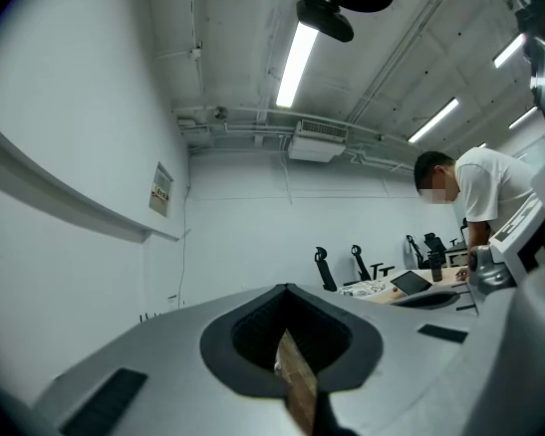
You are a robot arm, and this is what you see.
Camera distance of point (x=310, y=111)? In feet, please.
approximately 7.0 feet
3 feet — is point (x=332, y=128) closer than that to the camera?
no
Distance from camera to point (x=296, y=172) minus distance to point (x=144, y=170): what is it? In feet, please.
approximately 4.9 feet
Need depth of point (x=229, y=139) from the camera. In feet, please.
approximately 7.9 feet
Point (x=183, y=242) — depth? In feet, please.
approximately 6.6 feet
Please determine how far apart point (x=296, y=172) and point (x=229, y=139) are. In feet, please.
approximately 4.3 feet
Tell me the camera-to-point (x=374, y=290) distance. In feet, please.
approximately 2.8 feet
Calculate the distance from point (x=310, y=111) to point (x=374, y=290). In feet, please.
approximately 8.6 feet
